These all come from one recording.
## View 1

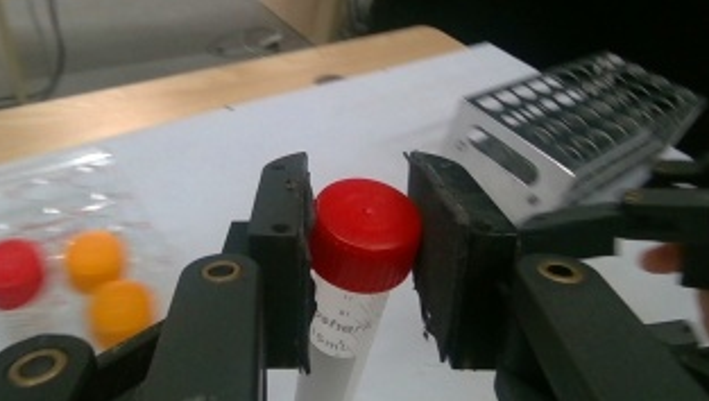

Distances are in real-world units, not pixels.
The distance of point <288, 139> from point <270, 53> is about 163.8cm.
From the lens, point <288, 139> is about 42.8cm away.
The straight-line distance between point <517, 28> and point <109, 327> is 126.9cm.
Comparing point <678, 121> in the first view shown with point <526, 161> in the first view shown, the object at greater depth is point <678, 121> in the first view shown.
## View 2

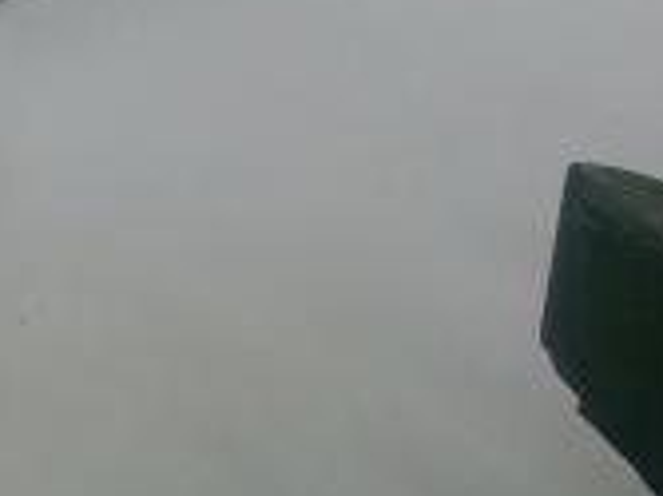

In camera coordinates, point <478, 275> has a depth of 22.8cm.
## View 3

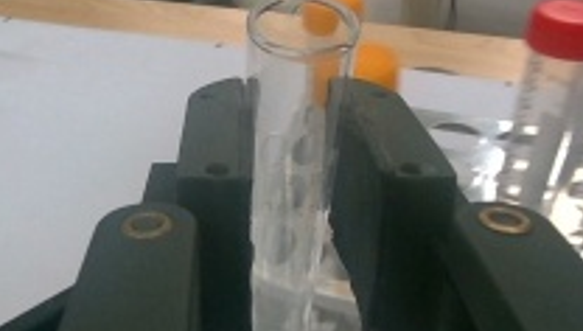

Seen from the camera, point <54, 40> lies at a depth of 46.4cm.
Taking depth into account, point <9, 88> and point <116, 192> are 14.9cm apart.
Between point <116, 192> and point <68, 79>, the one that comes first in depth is point <116, 192>.
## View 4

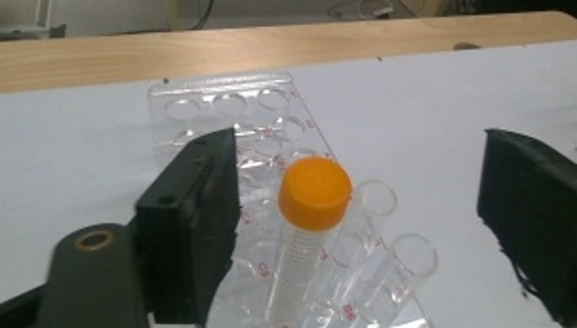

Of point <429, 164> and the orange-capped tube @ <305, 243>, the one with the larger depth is point <429, 164>.
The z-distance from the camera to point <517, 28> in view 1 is 122.8cm.
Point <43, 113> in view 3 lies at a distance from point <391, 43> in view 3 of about 26.4cm.
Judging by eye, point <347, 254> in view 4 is 16.5cm from the camera.
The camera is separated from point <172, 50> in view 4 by 39.6cm.
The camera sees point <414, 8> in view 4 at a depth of 196.2cm.
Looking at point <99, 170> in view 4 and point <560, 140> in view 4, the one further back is point <560, 140> in view 4.
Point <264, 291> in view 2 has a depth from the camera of 22.0cm.
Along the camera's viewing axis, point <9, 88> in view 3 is 40.8cm out.
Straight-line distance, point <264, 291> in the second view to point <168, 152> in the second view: 6.1cm.
